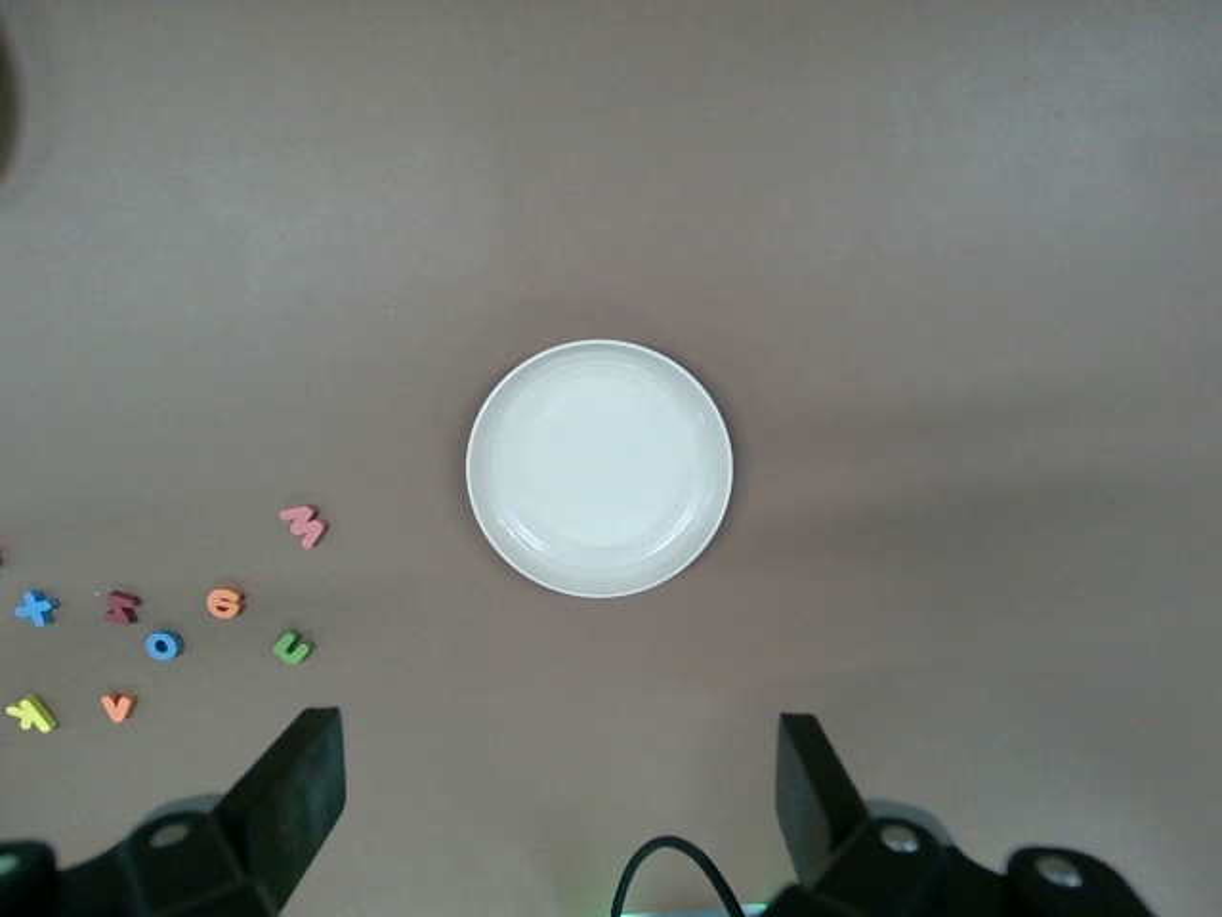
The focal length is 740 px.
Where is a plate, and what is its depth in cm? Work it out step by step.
Location: (600, 463)
Endpoints: (466, 469), (732, 469)
Size in the image = 732 - 466 = 266 px
Real size ≈ 19.9 cm
Depth = focal length × real size / size in the image = 740 × 19.9 / 266 = 55.4 cm
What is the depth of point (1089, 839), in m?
0.656
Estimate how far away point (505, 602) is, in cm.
60.3
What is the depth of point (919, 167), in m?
0.526
